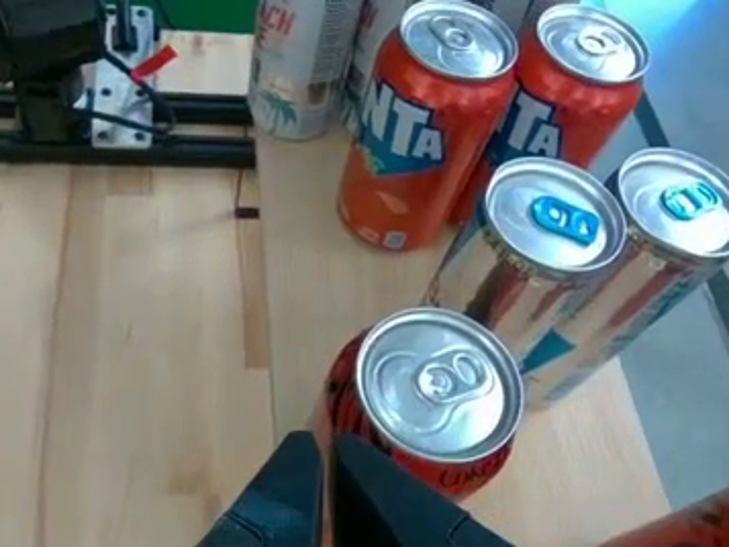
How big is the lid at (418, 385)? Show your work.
Actual size ≈ 5.3 cm
Edge pixels: (358, 385), (521, 385)
Size in the image = 521 − 358 = 163 px
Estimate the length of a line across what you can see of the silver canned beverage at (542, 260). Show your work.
Actual size ≈ 4.6 cm
Edge pixels: (472, 217), (587, 287)
Size in the image = √((587 − 472)² + (287 − 217)²) = 135 px
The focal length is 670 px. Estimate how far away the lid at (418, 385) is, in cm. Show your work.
Distance from the camera = focal length × actual size / size in the image = 670 × 5.3 / 163 = 21.8 cm
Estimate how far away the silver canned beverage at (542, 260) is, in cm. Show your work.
Distance from the camera = focal length × actual size / size in the image = 670 × 4.6 / 135 = 22.8 cm
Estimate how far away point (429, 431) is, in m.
0.202
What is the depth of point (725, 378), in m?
1.584
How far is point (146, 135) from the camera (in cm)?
57.7
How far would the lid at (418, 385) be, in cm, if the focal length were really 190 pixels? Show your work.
Distance from the camera = focal length × actual size / size in the image = 190 × 5.3 / 163 = 6.2 cm
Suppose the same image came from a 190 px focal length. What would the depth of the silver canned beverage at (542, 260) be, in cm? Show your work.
Distance from the camera = focal length × actual size / size in the image = 190 × 4.6 / 135 = 6.5 cm
